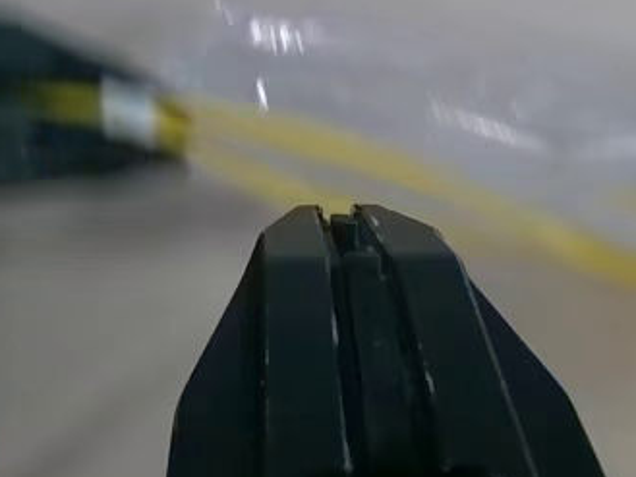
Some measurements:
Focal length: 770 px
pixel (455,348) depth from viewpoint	7 cm.
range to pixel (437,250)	8 cm.
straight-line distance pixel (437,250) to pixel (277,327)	2 cm.
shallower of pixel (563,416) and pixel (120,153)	Pixel (563,416).
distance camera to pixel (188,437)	6 cm.
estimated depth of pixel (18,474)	18 cm.
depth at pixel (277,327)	7 cm.
